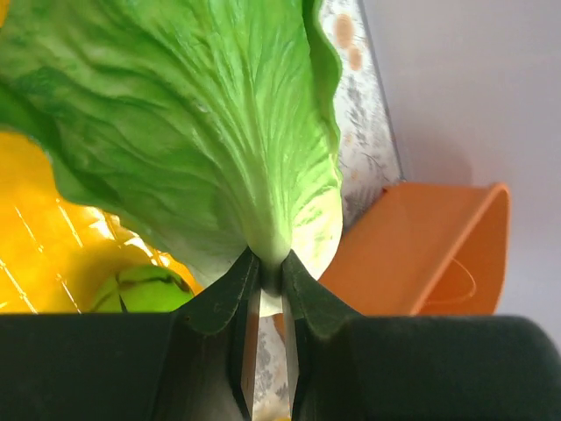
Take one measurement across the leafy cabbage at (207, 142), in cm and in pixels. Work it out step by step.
Physical size ≈ 12.9 cm
Endpoints: (36, 142), (337, 142)
Size in the image = 337 − 36 = 301 px
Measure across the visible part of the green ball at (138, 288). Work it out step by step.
Physical size ≈ 6.6 cm
Endpoints: (99, 289), (189, 288)
Size in the image = √((189 − 99)² + (289 − 288)²) = 90 px
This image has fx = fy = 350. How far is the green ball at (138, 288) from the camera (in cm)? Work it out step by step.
Depth = focal length × physical size / size in the image = 350 × 6.6 / 90 = 25.7 cm
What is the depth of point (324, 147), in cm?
15.7
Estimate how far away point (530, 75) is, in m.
0.389
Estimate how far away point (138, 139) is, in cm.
13.1
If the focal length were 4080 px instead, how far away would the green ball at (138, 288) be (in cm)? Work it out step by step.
Depth = focal length × physical size / size in the image = 4080 × 6.6 / 90 = 299.2 cm
